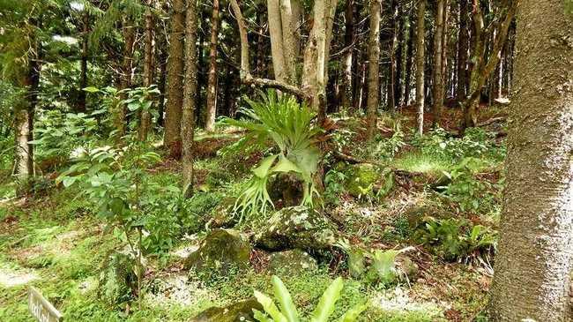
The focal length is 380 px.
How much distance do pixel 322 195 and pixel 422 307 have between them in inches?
89.8

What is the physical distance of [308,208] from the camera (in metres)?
4.42

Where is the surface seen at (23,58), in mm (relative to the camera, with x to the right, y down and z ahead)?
(-4669, -1814, 6785)

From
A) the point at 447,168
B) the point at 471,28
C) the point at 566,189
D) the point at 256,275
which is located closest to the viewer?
the point at 566,189

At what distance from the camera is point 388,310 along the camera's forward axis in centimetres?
324

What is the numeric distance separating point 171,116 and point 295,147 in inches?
212

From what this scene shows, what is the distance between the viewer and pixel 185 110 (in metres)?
6.06

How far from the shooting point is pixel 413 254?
408 cm

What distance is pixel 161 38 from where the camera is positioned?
18.9 metres

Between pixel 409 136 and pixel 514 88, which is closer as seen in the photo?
pixel 514 88

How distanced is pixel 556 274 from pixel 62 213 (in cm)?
725

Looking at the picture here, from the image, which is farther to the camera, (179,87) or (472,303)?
(179,87)

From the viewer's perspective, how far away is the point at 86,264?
4.73 meters

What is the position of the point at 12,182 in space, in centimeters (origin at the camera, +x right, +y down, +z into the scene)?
(-615, 48, 859)

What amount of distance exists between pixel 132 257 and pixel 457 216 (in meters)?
3.82

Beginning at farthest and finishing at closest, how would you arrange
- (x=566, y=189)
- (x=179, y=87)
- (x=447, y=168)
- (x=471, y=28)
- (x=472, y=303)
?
(x=471, y=28) → (x=179, y=87) → (x=447, y=168) → (x=472, y=303) → (x=566, y=189)

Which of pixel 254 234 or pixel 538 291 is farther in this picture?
pixel 254 234

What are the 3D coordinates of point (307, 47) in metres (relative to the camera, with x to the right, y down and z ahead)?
(0.31, -1.68, 5.66)

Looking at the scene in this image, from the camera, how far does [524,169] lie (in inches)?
100

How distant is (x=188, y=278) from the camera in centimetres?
402

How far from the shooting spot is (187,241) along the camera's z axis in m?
4.95

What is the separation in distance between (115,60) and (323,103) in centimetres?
1376

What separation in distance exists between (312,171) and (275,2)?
3.26 m
